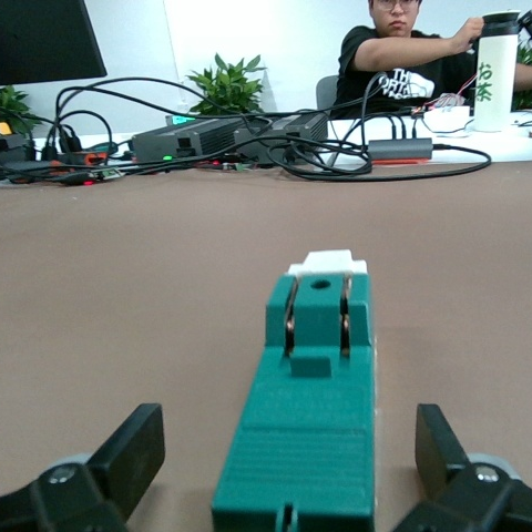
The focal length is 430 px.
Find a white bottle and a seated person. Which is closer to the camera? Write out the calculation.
White bottle: at (497, 67), depth: about 83.5 cm
Seated person: at (411, 57), depth: about 142.2 cm
Comparison: 83.5 < 142.2
Answer: white bottle
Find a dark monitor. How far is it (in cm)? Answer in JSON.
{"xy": [29, 38], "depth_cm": 72.4}
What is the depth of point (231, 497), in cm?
11.7
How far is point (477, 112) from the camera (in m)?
0.893
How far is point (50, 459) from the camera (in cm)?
17.0
